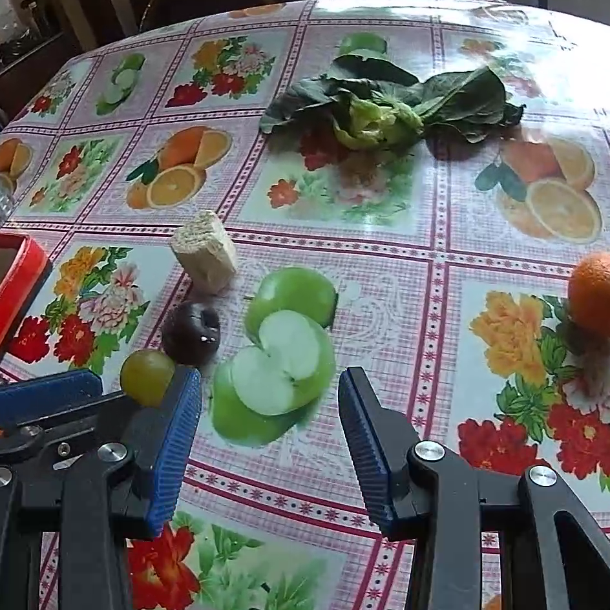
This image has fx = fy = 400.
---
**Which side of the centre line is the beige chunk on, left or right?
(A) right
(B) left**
B

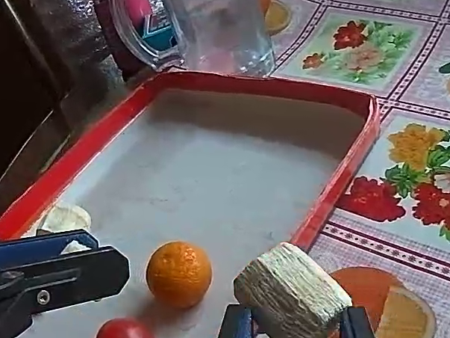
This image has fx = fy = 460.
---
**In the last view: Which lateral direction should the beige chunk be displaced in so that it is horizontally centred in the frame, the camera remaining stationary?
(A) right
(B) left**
B

